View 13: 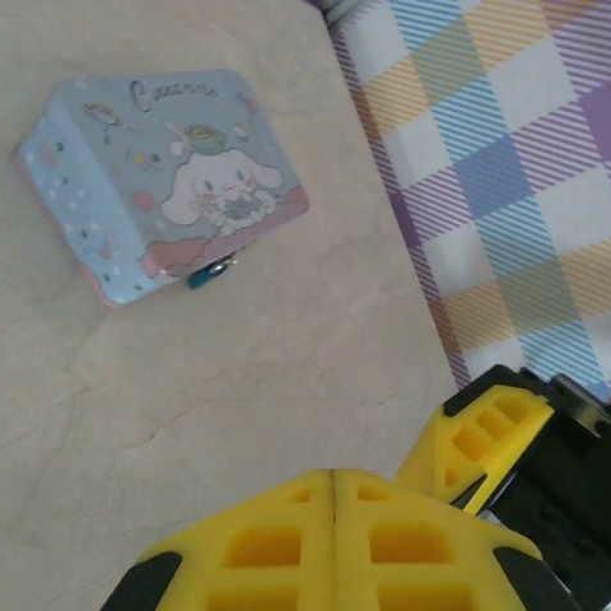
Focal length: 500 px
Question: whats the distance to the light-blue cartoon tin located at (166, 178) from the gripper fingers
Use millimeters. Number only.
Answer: 273

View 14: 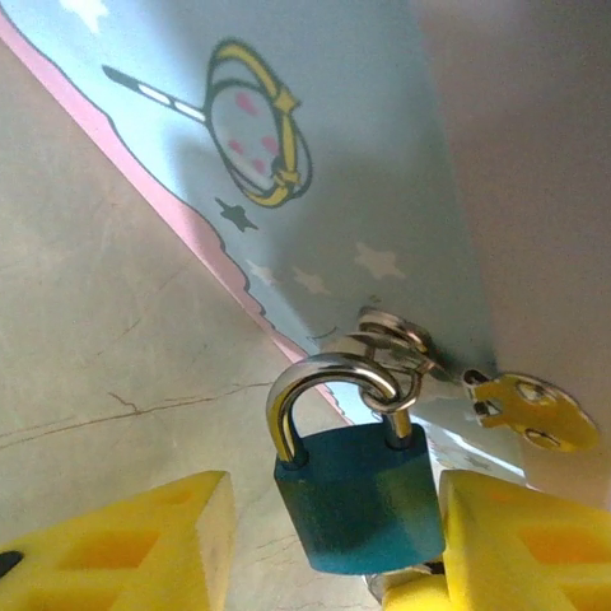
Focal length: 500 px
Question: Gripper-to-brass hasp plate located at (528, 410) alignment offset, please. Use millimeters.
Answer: right by 28, then up by 28

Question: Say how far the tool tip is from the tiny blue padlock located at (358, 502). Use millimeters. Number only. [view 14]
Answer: 14

